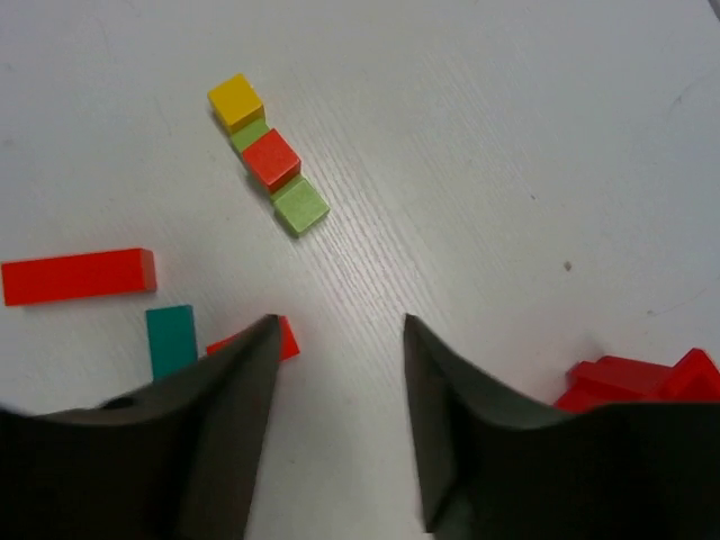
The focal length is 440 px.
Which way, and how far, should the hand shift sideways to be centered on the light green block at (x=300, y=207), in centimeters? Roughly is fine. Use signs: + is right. -3
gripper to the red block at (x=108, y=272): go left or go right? left
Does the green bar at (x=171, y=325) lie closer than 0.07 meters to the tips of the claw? no
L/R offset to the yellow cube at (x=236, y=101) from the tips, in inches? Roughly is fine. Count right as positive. -3
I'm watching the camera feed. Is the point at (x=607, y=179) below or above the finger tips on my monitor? above
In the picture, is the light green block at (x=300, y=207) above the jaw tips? yes
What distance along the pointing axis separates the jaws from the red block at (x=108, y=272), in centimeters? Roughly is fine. 8
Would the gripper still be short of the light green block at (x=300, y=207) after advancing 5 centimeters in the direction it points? yes
